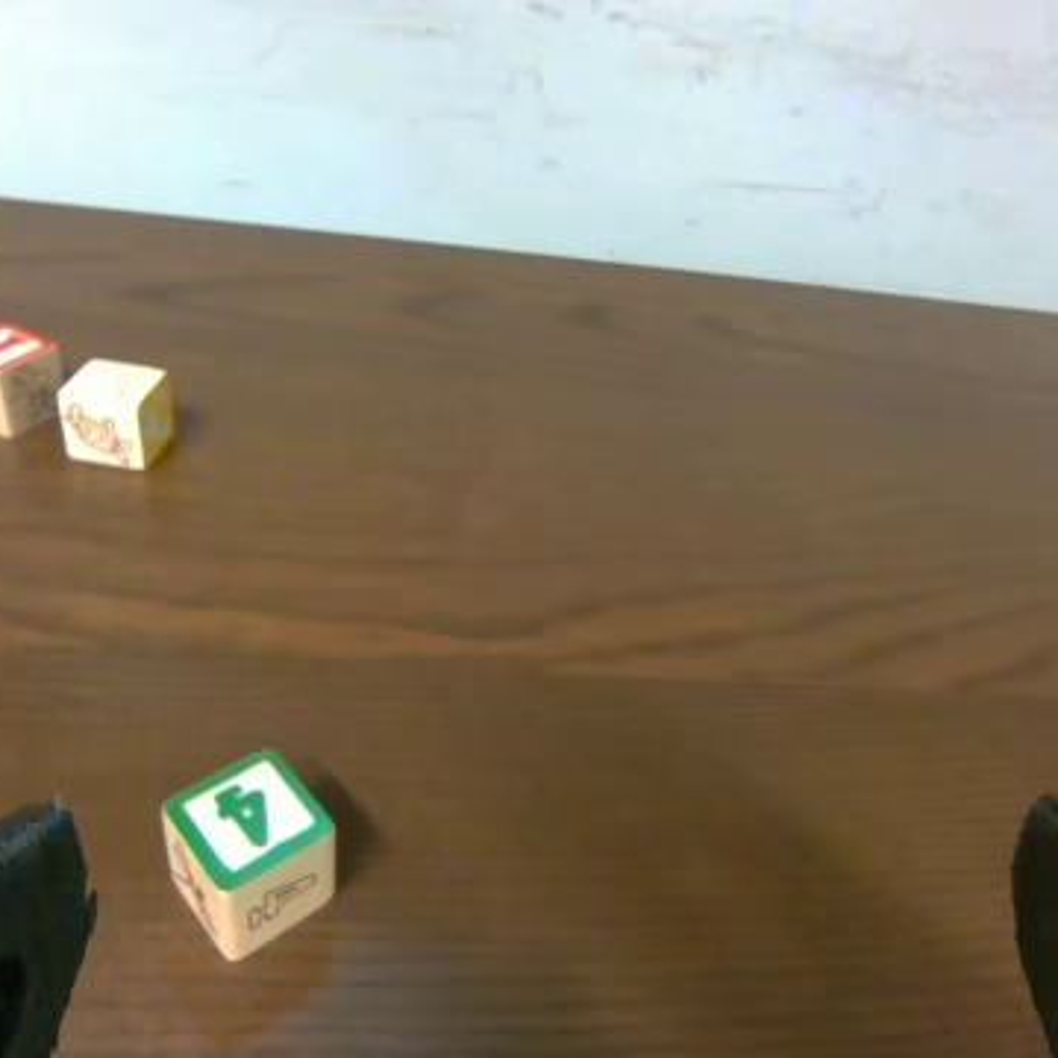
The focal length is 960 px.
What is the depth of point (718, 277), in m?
0.59
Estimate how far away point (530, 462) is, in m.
0.41
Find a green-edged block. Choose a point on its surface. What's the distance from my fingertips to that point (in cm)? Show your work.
Where the fingertips would meet: pixel (533, 875), depth ≈ 9.5 cm
Green-edged block: pixel (245, 812), depth ≈ 22.0 cm
Ahead = object depth - fingertip depth = 22.0 - 9.5 = 12.5 cm
Right of the fingertips ≈ -6.7 cm
Down from the fingertips ≈ 3.2 cm
Straight-line distance = √(ahead² + right² + down²) = √(12.5² + (-6.7)² + 3.2²) = 14.5 cm
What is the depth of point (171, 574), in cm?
32.2
